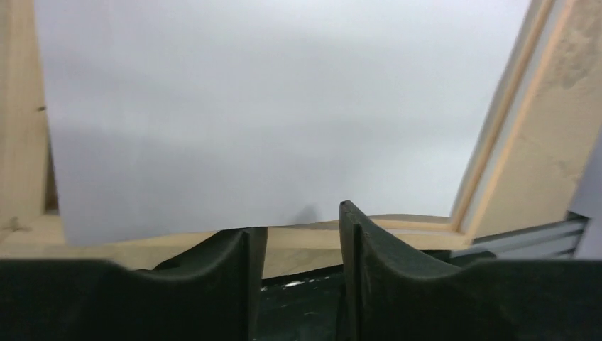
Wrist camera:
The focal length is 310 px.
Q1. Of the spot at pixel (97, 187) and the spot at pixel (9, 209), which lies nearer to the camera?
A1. The spot at pixel (9, 209).

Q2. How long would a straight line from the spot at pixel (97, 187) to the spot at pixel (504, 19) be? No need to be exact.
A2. About 0.31 m.

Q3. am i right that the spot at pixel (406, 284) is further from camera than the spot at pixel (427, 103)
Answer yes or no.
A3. No.

